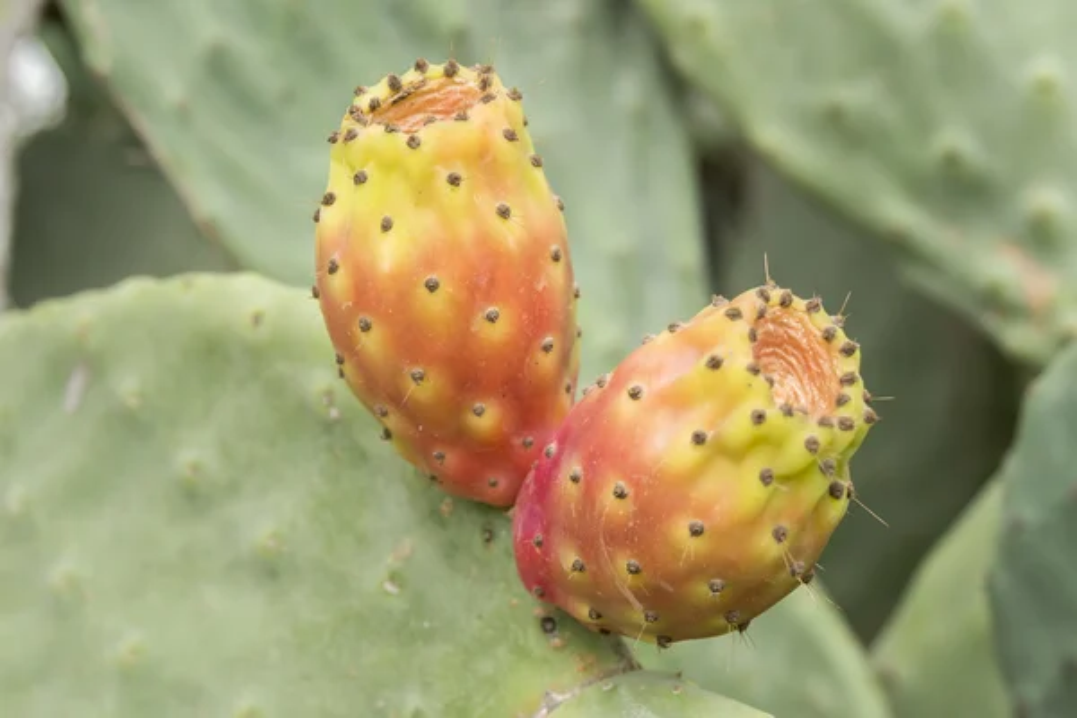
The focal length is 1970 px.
Input: quick q: the prickly pear fruit at column 447, row 275 farther from cam than the surface at column 38, row 514? (Y/N)
Output: N
Input: What's the camera's distance to the surface at column 349, row 584? Measure in inches.
Output: Depth: 14.3 inches.
Input: Camera-to-surface at column 385, row 489 range? Measure in inches.
Output: About 14.4 inches from the camera.
Input: Depth to the surface at column 1061, row 551, please. Measure in inches.
Output: Depth: 16.1 inches.
